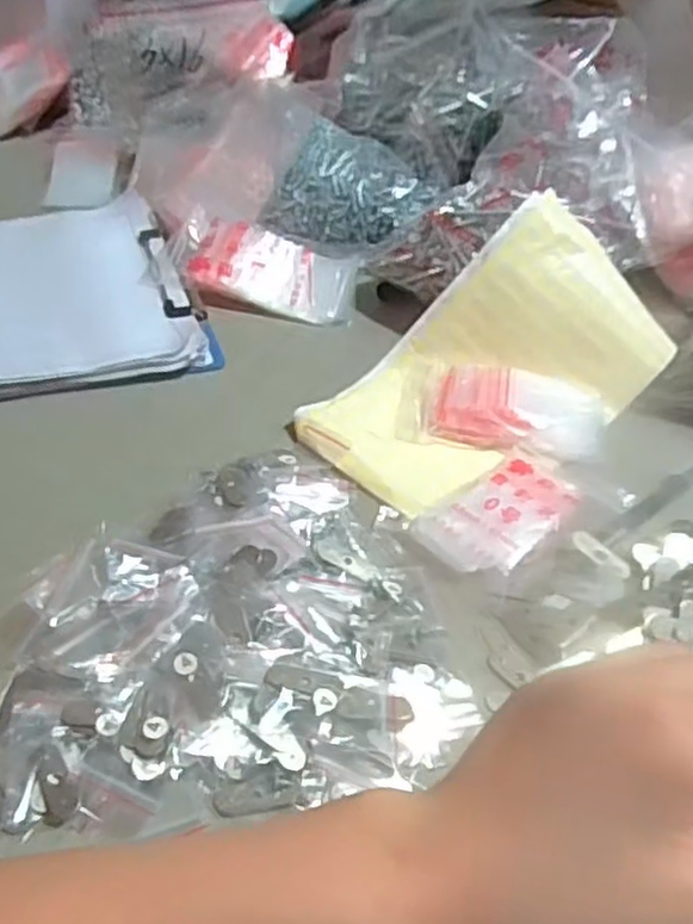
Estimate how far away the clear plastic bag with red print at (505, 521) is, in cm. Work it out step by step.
Opposite edges: (434, 557), (561, 471)
Physical size ≈ 7.9 cm
Size in pixels = √((561 − 434)² + (557 − 471)²) = 153 px
Focal length ≈ 810 px
Depth = focal length × physical size ÷ size in pixels = 810 × 7.9 ÷ 153 = 41.8 cm
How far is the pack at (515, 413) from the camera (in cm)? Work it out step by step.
Opposite edges: (422, 398), (609, 422)
Physical size ≈ 11.0 cm
Size in pixels = √((609 − 422)² + (422 − 398)²) = 189 px
Depth = focal length × physical size ÷ size in pixels = 810 × 11.0 ÷ 189 = 47.1 cm
